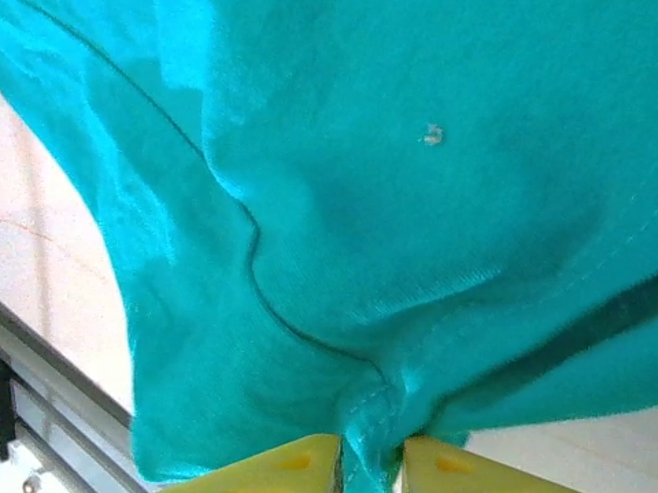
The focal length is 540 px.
Give the depth of the spot at (543, 233) relative to the camera.
Options: 9.7 centimetres | 16.8 centimetres
Answer: 9.7 centimetres
How far apart, point to point, are the spot at (543, 233) and the spot at (82, 291)?
Options: 19.8 centimetres | 30.9 centimetres
Answer: 19.8 centimetres
Tell me the distance from the camera to the spot at (329, 248).
Options: 6.6 centimetres | 11.1 centimetres | 4.0 centimetres | 2.4 centimetres
Answer: 11.1 centimetres
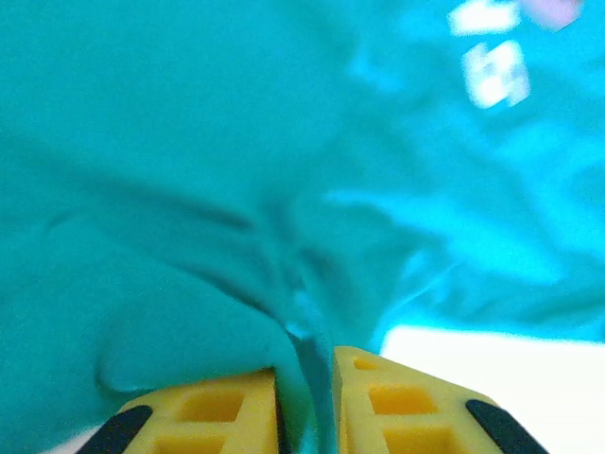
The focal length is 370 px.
Give the depth of the spot at (53, 282) relative to the camera.
Options: 30.6 centimetres | 10.4 centimetres | 14.9 centimetres | 21.4 centimetres
Answer: 10.4 centimetres
How far apart, point to point, are the spot at (284, 94) and the spot at (53, 282)?
Options: 13.4 centimetres | 19.4 centimetres | 9.3 centimetres
Answer: 9.3 centimetres
Tell me the distance from the camera to the spot at (284, 94).
Options: 13.0 centimetres | 7.2 centimetres
Answer: 13.0 centimetres
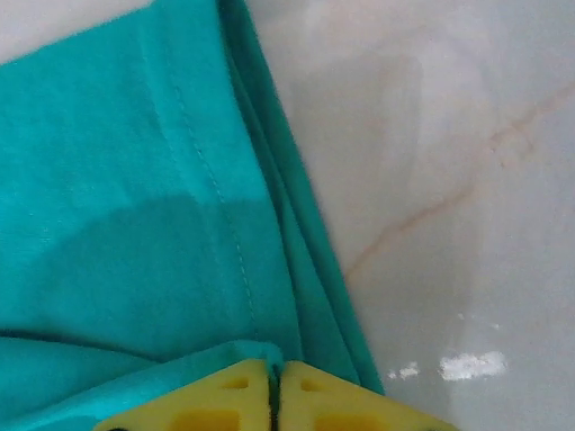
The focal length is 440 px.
Give the depth of the spot at (554, 337) relative to the camera.
Options: 10.5 centimetres | 2.6 centimetres | 5.3 centimetres
Answer: 10.5 centimetres
How far apart, point to point, are the spot at (108, 263) and the spot at (382, 18)?
Options: 4.4 centimetres | 8.7 centimetres | 2.2 centimetres
Answer: 8.7 centimetres
Tell me the distance from the camera to the spot at (203, 274).
Options: 2.3 centimetres | 6.5 centimetres | 3.9 centimetres | 10.8 centimetres
Answer: 10.8 centimetres
